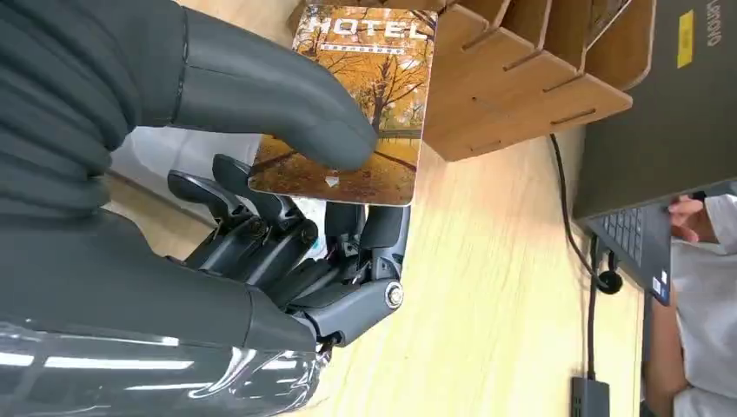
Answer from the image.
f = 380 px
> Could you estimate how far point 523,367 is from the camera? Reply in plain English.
It's about 32.9 centimeters away.
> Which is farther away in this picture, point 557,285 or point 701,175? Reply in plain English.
Farther: point 557,285
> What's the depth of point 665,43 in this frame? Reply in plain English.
I'd estimate 39.6 centimeters.
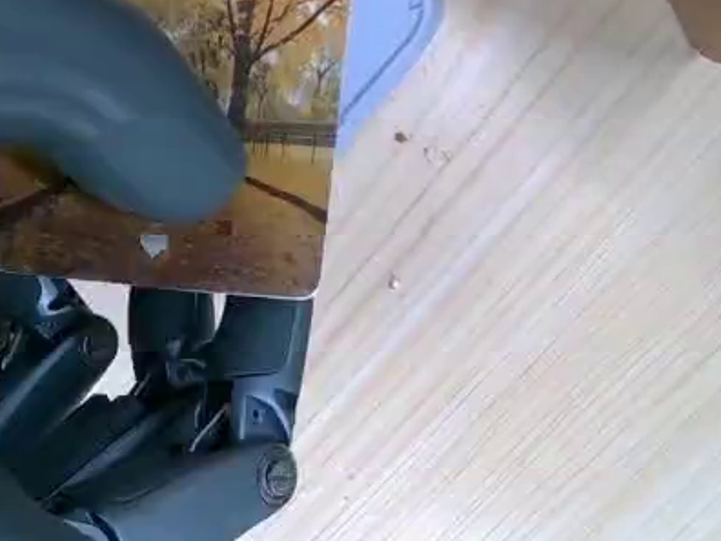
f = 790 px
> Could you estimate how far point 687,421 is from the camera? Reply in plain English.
It's about 30.9 centimeters away.
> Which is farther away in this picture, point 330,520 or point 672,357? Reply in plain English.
Farther: point 672,357
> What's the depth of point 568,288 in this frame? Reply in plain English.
I'd estimate 24.6 centimeters.
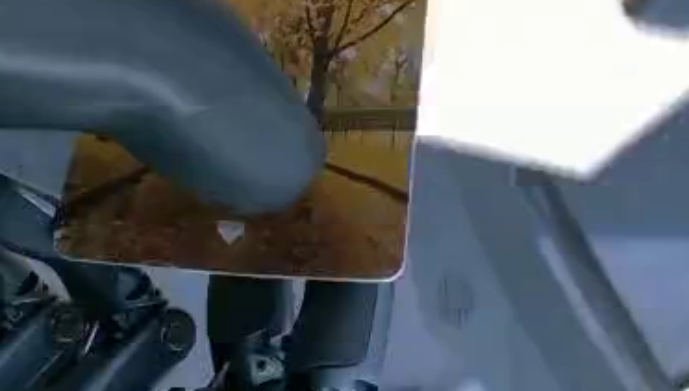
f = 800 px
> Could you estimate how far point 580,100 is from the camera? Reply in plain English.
It's about 50.7 centimeters away.
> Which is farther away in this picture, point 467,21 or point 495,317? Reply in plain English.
Farther: point 495,317
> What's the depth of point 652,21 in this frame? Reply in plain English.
I'd estimate 43.1 centimeters.
